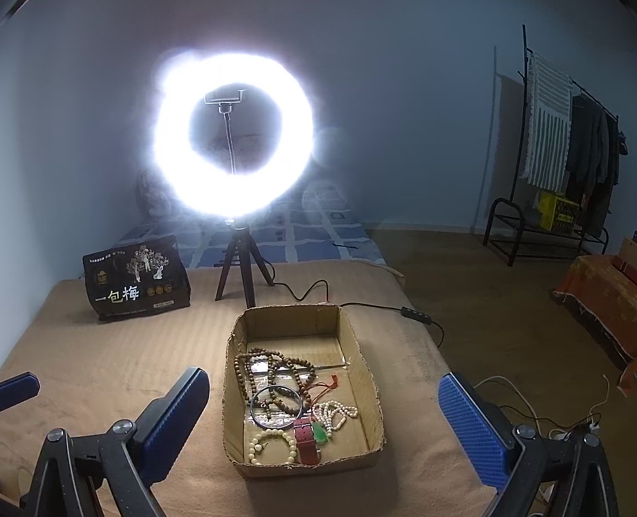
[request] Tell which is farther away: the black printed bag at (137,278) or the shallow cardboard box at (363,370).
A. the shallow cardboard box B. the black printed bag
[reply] B
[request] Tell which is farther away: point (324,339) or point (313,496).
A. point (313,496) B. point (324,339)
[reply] B
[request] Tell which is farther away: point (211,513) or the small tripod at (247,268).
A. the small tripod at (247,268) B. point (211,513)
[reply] A
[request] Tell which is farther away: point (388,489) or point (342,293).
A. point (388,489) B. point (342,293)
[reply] B
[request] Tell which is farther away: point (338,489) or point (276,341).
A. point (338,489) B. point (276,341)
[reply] B
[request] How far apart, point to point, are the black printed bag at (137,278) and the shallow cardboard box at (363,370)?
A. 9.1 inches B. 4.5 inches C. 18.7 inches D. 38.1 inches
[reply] C
